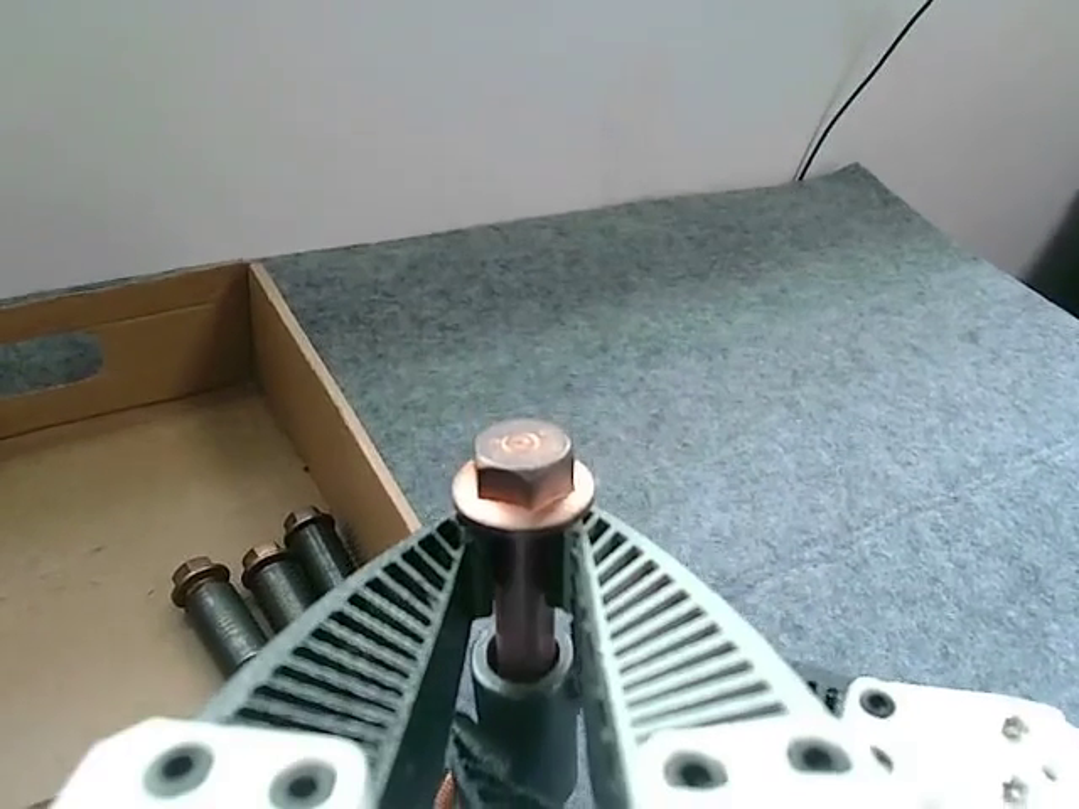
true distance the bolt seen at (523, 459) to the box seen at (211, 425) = 0.251 meters
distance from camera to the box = 0.327 meters
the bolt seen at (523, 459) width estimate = 0.015 meters
